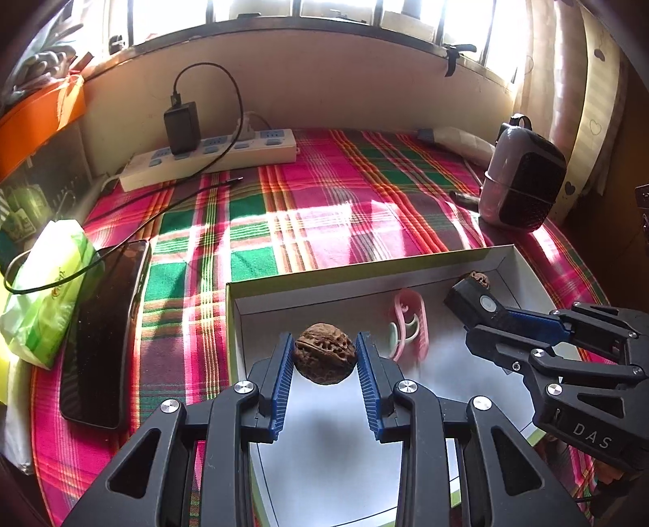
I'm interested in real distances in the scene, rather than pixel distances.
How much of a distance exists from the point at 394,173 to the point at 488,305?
0.243 m

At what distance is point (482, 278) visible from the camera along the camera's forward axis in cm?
16.2

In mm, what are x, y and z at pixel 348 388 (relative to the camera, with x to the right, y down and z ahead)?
(14, 66, 136)

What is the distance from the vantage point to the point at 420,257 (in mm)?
160

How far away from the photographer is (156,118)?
28.4 cm

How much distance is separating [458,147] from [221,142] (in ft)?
1.335

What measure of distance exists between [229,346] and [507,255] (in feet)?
0.789

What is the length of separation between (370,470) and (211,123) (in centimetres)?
47.7

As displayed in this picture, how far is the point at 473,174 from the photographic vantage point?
0.357m

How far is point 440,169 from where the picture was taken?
347mm

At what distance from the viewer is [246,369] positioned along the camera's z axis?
136 mm

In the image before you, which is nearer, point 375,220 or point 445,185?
point 375,220

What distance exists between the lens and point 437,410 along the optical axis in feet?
0.211

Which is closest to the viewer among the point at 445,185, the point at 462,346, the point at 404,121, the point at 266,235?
the point at 462,346

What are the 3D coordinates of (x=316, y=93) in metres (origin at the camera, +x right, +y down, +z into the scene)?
(-0.013, -0.312, 0.347)

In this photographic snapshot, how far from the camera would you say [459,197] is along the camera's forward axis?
0.921 ft

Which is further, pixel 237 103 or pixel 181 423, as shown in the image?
pixel 237 103

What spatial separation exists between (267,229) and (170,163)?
0.187 metres

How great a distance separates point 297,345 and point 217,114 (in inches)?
15.80

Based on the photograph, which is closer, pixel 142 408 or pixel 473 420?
pixel 473 420

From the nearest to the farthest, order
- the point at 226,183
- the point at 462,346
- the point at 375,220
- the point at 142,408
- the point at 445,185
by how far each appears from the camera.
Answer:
the point at 142,408 → the point at 462,346 → the point at 375,220 → the point at 226,183 → the point at 445,185

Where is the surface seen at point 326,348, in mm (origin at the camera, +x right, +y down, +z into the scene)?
(1, 32, 106)

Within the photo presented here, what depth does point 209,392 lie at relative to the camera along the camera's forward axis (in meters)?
0.126
